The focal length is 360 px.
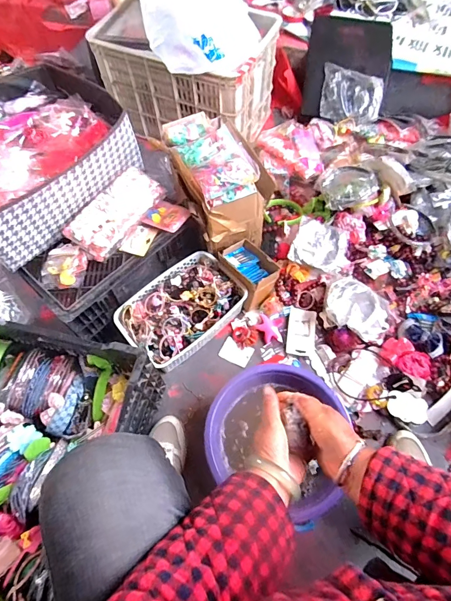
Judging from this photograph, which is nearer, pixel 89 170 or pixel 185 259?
pixel 89 170

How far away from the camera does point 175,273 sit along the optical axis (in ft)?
3.034

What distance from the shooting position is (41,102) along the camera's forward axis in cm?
85.6

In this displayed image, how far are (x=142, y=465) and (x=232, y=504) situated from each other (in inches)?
4.01

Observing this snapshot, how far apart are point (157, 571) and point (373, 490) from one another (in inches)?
9.19

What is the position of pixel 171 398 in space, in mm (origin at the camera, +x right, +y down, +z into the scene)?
(-127, 233, 849)

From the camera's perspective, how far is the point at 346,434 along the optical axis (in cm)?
44.0

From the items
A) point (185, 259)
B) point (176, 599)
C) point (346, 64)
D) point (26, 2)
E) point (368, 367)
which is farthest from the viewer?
point (26, 2)

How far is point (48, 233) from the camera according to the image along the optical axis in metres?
0.793

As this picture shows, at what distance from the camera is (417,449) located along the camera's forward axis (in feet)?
2.512

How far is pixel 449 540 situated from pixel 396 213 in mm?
902

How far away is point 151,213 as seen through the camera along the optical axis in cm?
86.4

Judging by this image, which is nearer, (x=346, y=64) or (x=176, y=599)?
(x=176, y=599)

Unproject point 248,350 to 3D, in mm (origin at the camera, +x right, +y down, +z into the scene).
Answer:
(58, 127, 906)

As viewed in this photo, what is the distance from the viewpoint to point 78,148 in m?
0.774

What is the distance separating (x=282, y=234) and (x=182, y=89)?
1.738 feet

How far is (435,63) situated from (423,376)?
3.623ft

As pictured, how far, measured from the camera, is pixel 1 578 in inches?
22.62

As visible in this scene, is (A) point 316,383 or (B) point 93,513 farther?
(A) point 316,383

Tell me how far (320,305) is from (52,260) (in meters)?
0.660

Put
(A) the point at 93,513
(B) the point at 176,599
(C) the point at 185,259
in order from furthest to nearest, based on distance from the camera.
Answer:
1. (C) the point at 185,259
2. (A) the point at 93,513
3. (B) the point at 176,599

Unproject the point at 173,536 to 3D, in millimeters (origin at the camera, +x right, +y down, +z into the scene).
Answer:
(-49, 221, 334)

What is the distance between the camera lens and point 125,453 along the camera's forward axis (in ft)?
1.206
